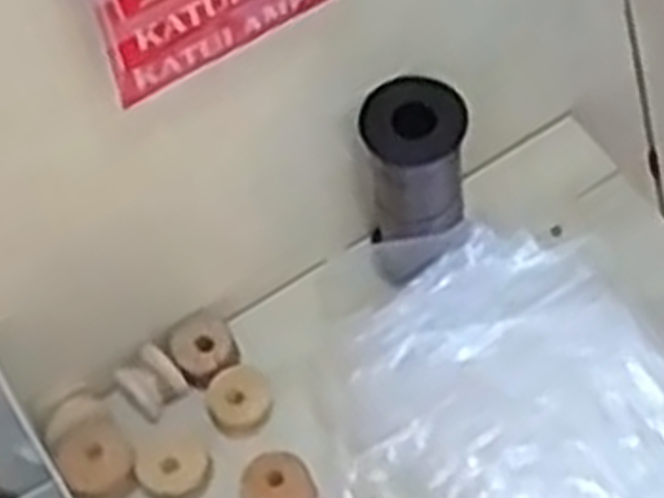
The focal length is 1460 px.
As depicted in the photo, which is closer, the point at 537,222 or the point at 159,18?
the point at 159,18

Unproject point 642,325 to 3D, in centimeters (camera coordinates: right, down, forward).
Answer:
(14.9, 3.7, 69.7)

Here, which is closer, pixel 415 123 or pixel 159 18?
pixel 159 18

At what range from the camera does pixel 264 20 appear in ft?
1.881

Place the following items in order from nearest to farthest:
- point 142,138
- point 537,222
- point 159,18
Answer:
point 159,18 < point 142,138 < point 537,222

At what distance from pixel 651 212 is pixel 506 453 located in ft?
0.564

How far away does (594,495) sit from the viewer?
2.130 ft

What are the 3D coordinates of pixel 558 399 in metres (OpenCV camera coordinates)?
(0.106, 0.070, 0.678)

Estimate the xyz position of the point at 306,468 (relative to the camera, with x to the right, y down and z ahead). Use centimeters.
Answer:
(-1.2, 10.4, 69.0)

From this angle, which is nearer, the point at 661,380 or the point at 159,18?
the point at 159,18

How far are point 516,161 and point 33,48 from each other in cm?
33.0

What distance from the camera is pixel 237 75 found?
0.615 meters

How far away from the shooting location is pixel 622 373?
0.681 meters

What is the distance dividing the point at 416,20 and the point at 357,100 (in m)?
0.050

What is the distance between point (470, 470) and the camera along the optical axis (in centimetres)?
67.4

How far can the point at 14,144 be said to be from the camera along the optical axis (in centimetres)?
58.1

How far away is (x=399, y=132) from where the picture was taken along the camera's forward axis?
2.181 feet

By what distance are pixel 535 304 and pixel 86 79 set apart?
9.90 inches

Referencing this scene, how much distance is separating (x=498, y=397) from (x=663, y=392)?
76mm

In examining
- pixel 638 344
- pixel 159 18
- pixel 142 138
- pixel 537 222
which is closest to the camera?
pixel 159 18

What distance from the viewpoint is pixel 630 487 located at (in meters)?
0.651

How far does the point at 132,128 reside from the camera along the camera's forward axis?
0.615 metres

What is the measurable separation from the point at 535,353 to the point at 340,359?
0.097 metres
